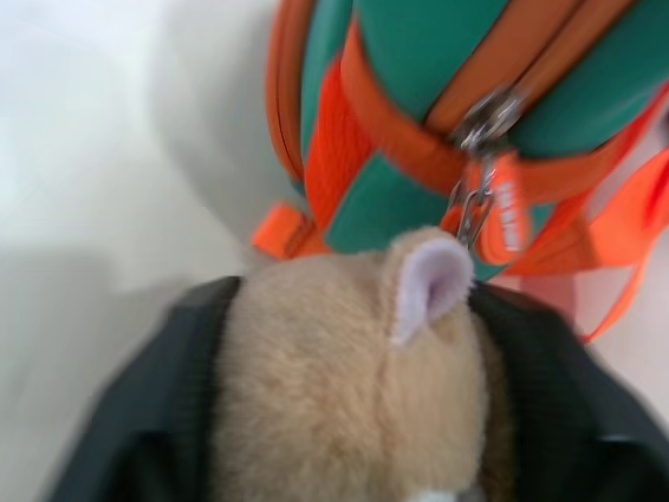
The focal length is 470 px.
Query: Distance of the surface at [484, 347] from the lens?
Result: about 7.9 centimeters
Query: How far does the zipper located at [480, 199] sit from the plush located at [356, 393]?
Result: about 4.1 centimeters
Query: Quick one: depth of the zipper located at [480, 199]?
Result: about 8.3 centimeters
Query: Please report the distance between the lens and the plush located at [356, 393].
Result: about 6.4 centimeters
Query: What depth does the camera see the surface at [341, 412] at?
Result: about 6.3 centimeters
Query: Report the depth value at the surface at [666, 438].
Result: about 6.5 centimeters
Query: Find the distance between the surface at [376, 443] and the camera.
Result: about 6.2 centimeters
